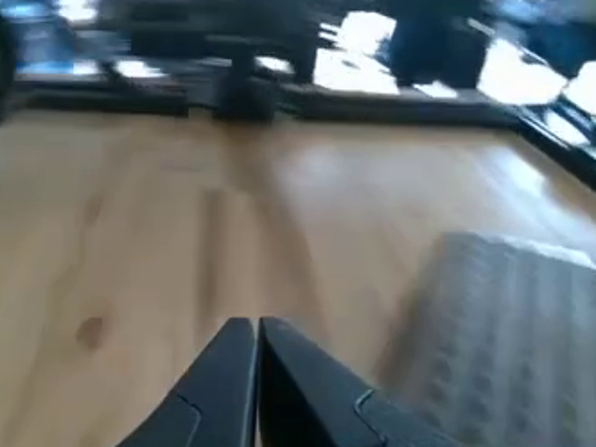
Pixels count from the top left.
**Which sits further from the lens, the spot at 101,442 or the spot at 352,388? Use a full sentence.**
From the camera's viewpoint, the farther of the spot at 352,388 and the spot at 101,442 is the spot at 101,442.

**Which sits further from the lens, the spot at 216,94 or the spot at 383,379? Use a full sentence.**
From the camera's viewpoint, the farther of the spot at 383,379 and the spot at 216,94 is the spot at 216,94.

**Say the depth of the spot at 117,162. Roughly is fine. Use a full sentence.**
The spot at 117,162 appears at a camera distance of 58 centimeters.

